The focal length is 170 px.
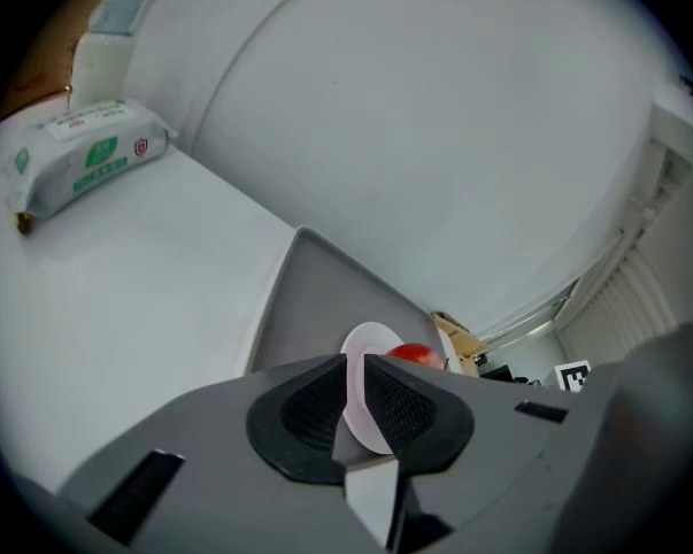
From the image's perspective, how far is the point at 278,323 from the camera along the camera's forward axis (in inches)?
5.94

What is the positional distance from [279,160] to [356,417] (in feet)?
1.360

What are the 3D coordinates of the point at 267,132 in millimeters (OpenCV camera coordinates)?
(-145, -259, 243)

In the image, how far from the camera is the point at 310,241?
243 mm

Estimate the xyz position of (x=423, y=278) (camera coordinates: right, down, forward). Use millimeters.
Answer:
(270, 6, 575)

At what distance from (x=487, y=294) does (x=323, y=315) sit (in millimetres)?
902

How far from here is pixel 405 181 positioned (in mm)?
325

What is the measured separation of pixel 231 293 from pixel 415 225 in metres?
0.412

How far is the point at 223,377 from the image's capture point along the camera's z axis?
10.7cm

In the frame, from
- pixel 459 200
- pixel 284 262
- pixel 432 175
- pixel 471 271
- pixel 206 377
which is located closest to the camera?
pixel 206 377

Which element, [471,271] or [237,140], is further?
[471,271]

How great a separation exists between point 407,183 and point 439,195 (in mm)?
89

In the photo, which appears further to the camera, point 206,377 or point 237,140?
point 237,140

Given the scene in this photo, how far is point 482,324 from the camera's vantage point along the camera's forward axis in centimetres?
105.8

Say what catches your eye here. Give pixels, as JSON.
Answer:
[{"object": "apple", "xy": [415, 353]}]

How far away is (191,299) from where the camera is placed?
0.119m

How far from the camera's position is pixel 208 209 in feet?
0.561

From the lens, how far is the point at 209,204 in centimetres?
17.5
